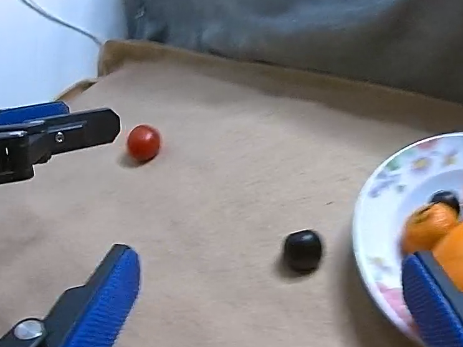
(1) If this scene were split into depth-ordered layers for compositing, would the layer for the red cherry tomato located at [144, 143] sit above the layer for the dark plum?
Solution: No
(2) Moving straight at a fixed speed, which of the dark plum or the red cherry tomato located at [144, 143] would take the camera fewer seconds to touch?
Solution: The dark plum
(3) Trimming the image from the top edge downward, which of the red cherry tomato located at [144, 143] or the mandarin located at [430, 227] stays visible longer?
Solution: The mandarin
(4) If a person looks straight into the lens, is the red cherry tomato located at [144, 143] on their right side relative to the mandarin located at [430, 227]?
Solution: Yes
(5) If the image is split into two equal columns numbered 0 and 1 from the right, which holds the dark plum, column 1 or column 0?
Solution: Column 0
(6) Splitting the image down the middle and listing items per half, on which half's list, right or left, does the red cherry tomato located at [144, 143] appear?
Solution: Left
